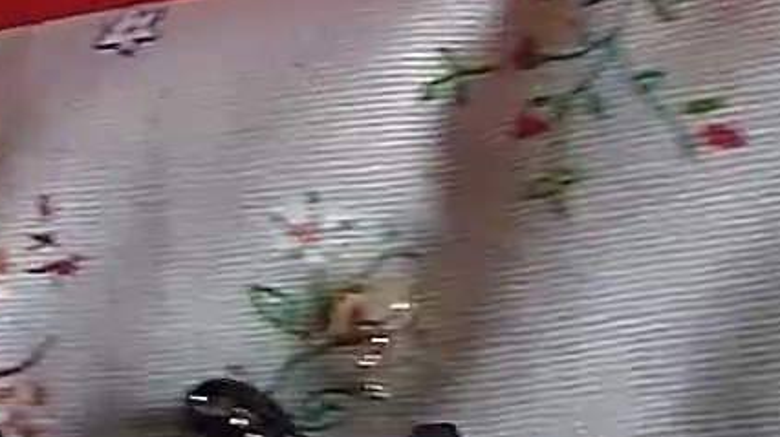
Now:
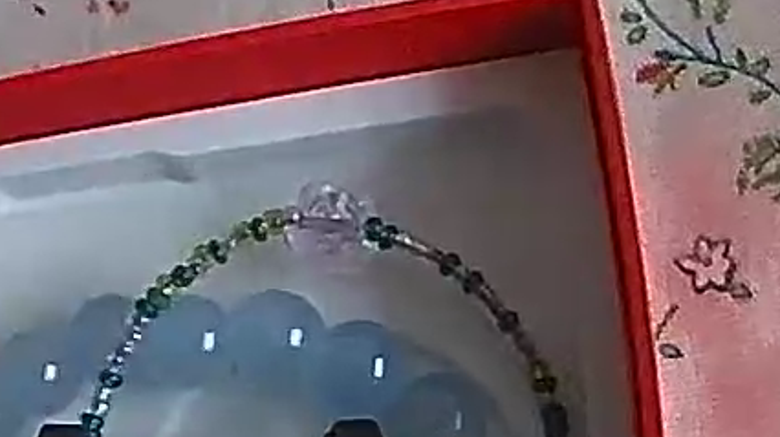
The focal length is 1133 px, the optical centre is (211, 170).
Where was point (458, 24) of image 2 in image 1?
out of view
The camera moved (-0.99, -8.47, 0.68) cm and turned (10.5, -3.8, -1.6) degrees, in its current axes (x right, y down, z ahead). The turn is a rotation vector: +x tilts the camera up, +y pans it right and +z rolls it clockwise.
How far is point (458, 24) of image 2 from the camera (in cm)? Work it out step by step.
Same point in image 1: out of view, so can't triangulate
Estimated depth ≈ 13.0 cm
